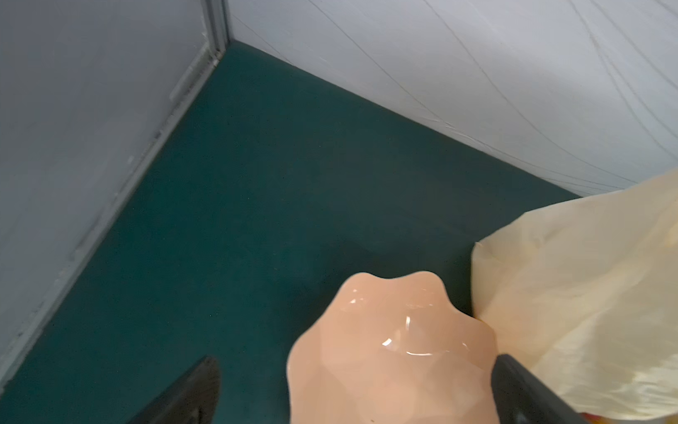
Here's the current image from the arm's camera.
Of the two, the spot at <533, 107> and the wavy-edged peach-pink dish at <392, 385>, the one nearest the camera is the wavy-edged peach-pink dish at <392, 385>.
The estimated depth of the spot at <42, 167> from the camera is 27.3 cm.
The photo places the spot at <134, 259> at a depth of 34.0 cm.
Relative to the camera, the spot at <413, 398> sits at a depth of 32.8 cm.
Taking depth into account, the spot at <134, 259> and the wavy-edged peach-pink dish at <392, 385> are 33.6 cm apart.
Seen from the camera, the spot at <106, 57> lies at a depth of 30.5 cm.
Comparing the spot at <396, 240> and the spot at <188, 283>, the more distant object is the spot at <396, 240>.
